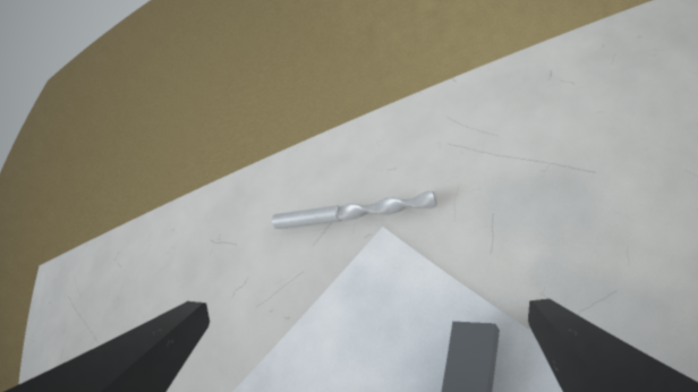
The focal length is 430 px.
Lateral offset, tool tip to the drill bit? Tell me briefly. Maybe 0.017 meters to the left.
In the approach direction, what's the distance between the fingertips and the drill bit? Tell me briefly. About 0.138 meters, forward only.
would 0.08 meters of forward travel leave the gripper short of the block No.
Sideways, where's the block compared to the fingertips? Tell me briefly. Close to 0.040 meters to the right.
Where's the spot at (637, 213) relative to the claw, left or right? Tell me briefly. Right, no doubt.
Within 0.037 meters, is the end effector aimed at the spot at (407, 213)? Yes.
Need the vertical delta between the gripper's pointing axis and the block in gripper coordinates. Tell me briefly. That's 0.053 meters down, gripper frame.
